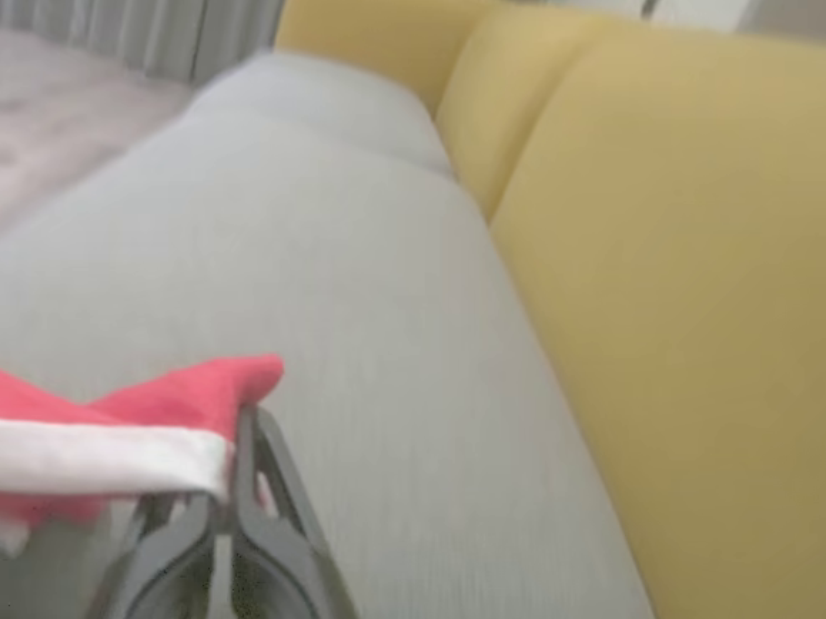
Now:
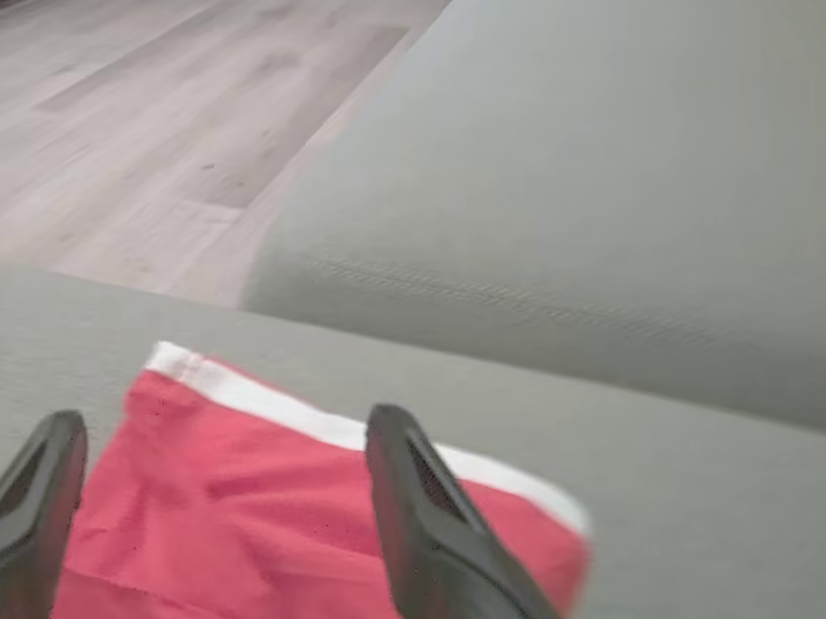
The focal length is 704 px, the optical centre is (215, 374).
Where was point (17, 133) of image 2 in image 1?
out of view
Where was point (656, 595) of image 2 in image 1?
out of view
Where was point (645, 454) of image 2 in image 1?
out of view
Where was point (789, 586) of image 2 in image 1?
out of view
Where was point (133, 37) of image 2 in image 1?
out of view
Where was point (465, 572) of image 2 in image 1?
on the gripper
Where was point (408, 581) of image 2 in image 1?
on the gripper
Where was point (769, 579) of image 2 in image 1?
out of view
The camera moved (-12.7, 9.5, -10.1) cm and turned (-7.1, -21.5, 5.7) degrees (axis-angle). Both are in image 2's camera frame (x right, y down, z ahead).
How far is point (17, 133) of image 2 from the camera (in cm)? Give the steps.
Match in image 1: out of view, so can't triangulate
Depth by eye: about 165.8 cm
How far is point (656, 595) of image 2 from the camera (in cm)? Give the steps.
Match in image 1: out of view, so can't triangulate
Depth by eye: about 24.6 cm
